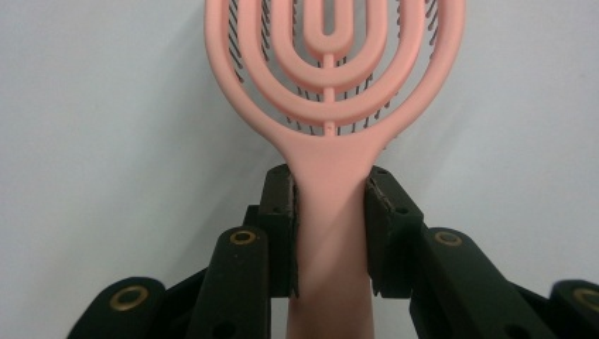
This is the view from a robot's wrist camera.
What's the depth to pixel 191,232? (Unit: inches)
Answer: 6.0 inches
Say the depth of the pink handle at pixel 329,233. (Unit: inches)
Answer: 3.5 inches
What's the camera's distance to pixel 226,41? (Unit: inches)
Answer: 3.8 inches
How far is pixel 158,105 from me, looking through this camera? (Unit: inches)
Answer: 6.5 inches
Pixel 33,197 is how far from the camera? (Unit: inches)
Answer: 6.3 inches
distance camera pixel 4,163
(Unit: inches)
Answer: 6.5 inches
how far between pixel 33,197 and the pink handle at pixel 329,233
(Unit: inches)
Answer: 6.6 inches
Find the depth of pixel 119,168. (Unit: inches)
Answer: 6.3 inches
